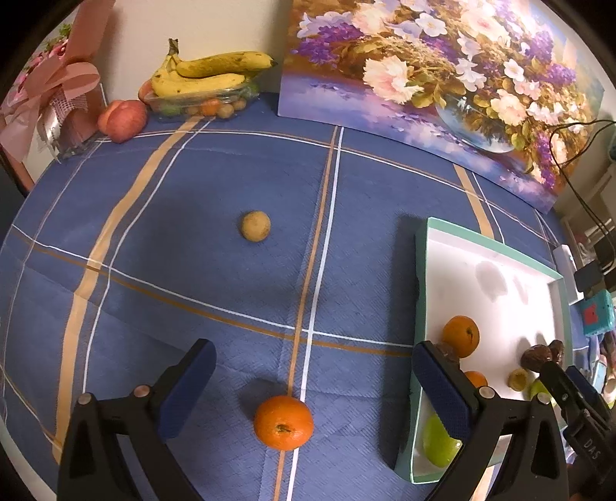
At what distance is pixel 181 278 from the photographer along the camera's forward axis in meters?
0.179

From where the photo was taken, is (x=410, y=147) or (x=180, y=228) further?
(x=410, y=147)

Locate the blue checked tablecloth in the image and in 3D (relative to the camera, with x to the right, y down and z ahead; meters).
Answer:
(193,270), at (-0.101, -0.001, 0.183)

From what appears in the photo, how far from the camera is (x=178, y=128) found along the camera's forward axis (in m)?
0.271

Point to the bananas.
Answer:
(210, 73)

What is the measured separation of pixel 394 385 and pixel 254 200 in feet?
0.685

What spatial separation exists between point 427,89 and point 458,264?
0.249 metres

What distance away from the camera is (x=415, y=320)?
18.3 centimetres

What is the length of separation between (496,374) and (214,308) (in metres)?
0.277

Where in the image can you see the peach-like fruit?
[123,120]

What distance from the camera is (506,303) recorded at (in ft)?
0.672

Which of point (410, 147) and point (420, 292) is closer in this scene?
point (420, 292)

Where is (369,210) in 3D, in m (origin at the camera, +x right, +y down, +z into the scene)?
(0.060, -0.061, 0.230)

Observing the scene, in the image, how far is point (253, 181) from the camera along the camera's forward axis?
9.07 inches

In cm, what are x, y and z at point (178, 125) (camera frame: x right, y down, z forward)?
(-20.9, -22.7, 27.5)

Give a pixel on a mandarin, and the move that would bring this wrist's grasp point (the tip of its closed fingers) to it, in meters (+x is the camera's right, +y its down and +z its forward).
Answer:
(283, 423), offset (-0.017, 0.057, -0.010)

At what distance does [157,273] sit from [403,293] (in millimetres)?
220

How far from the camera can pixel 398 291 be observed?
7.81 inches

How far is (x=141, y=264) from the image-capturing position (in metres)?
0.178

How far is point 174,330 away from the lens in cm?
16.1

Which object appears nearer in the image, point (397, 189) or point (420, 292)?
point (420, 292)

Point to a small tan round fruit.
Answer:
(255,226)
